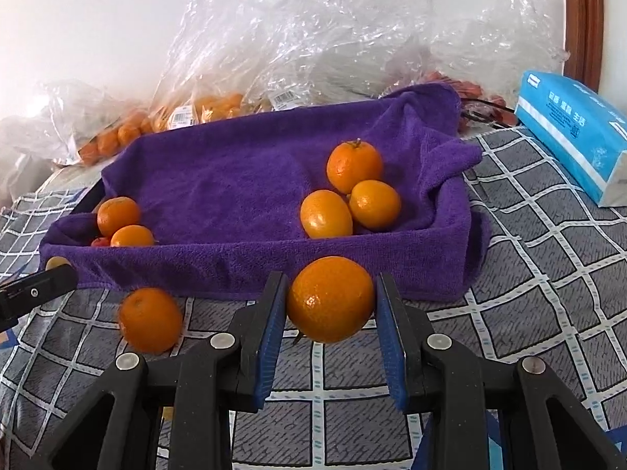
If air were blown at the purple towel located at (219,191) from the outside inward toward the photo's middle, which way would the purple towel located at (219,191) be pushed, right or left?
right
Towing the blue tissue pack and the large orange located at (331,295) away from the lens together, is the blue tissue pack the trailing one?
no
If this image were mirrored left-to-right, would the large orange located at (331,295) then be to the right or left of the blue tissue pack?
right
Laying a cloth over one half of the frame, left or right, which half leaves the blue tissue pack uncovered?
left
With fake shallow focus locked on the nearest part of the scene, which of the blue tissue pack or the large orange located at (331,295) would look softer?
the blue tissue pack
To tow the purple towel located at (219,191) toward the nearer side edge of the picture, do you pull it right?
no
